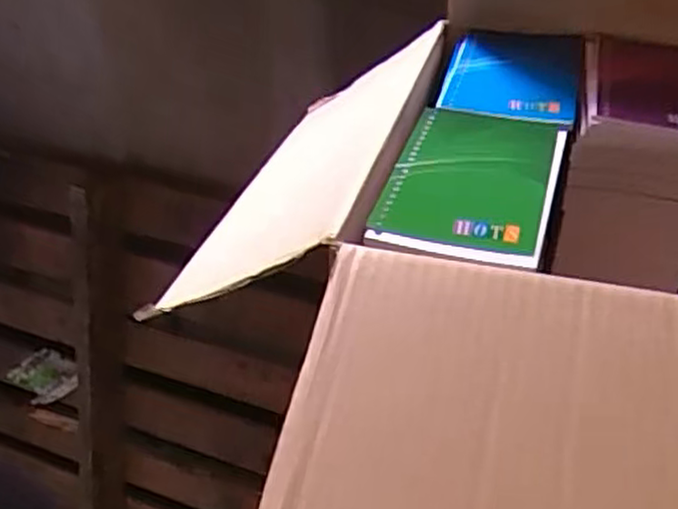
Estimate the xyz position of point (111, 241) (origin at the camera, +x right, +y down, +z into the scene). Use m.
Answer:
(-0.380, -0.022, 1.204)

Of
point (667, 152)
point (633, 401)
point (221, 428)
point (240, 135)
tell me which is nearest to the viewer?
point (633, 401)

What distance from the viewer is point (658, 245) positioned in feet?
1.510

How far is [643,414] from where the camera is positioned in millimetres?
275

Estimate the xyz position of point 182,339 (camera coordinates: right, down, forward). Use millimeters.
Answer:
(-262, 142, 1201)

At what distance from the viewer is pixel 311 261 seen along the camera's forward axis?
101.2 centimetres

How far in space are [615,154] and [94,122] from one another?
3.162 feet

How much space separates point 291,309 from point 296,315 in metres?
0.013

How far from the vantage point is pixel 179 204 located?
3.772ft

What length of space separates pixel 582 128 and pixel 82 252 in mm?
979

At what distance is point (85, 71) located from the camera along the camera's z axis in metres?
1.174

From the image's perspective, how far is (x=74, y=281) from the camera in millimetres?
1251

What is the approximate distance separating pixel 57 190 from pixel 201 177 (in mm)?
255

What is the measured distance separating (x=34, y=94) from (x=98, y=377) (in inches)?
19.66

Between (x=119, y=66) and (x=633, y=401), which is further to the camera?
(x=119, y=66)

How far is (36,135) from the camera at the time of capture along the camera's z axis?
120.7 centimetres

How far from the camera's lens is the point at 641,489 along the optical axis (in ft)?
0.863

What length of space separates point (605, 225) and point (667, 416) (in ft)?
0.693

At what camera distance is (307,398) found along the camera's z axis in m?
0.292

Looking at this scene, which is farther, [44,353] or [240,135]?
[44,353]

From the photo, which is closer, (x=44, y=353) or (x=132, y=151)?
(x=132, y=151)

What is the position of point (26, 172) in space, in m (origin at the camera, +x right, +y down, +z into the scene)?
(-0.524, -0.138, 1.212)

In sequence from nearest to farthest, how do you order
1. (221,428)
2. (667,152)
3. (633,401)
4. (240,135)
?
(633,401)
(667,152)
(240,135)
(221,428)
